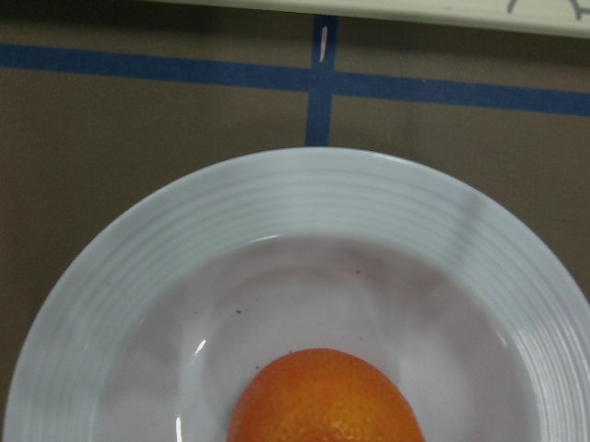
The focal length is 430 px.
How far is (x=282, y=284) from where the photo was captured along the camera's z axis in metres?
0.17

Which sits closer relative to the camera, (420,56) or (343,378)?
(343,378)

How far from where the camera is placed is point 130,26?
0.602ft

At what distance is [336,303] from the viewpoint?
176 mm

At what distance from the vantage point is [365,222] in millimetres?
155

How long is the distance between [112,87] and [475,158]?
0.523 ft

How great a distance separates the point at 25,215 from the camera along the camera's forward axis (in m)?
0.18

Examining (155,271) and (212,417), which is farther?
(212,417)

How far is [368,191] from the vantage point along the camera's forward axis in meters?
0.15

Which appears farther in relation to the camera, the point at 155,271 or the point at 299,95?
the point at 299,95

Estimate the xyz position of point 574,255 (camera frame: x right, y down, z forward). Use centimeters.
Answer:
(12.2, 1.4, 18.7)

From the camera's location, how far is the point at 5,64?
0.601 ft

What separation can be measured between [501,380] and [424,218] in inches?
2.75

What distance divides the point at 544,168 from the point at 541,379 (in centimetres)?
8.9

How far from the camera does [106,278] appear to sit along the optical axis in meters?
0.15

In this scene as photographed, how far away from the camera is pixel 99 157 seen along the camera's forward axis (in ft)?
0.60

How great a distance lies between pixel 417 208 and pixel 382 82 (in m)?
0.07

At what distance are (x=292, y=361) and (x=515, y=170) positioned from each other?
0.410 feet

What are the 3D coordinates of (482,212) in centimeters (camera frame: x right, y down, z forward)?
(6.6, -0.4, 15.1)

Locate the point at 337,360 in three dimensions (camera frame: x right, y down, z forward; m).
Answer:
(0.016, 0.051, 0.159)

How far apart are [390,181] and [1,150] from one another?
0.538ft
